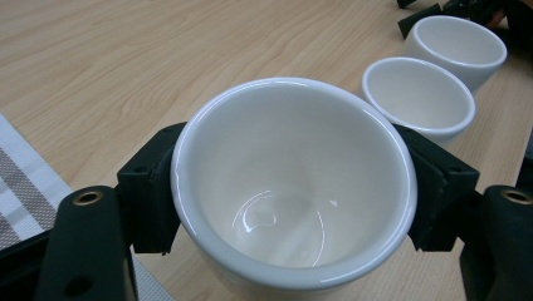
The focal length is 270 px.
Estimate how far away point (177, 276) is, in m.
0.157
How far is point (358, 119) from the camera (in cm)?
9.4
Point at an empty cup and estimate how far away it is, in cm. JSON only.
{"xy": [292, 187], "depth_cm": 12.4}
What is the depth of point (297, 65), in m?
0.274
